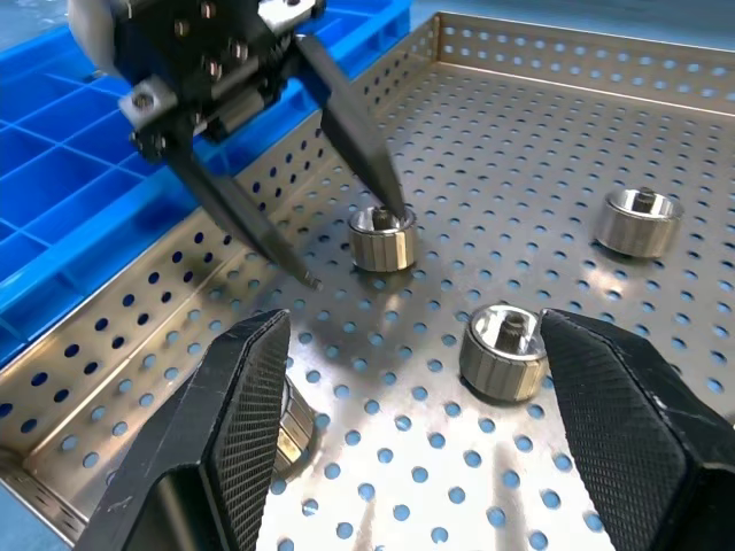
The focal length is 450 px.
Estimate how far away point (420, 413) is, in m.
0.191
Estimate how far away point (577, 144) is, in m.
0.308
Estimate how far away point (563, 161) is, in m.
0.296
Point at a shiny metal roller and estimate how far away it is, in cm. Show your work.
Location: (384, 241)
Endpoints: (349, 239), (417, 239)
Size in pixels = 417 - 349 = 68 px
Real size ≈ 3.5 cm
Depth = focal length · real size / size in pixels = 450 · 3.5 / 68 = 23.2 cm
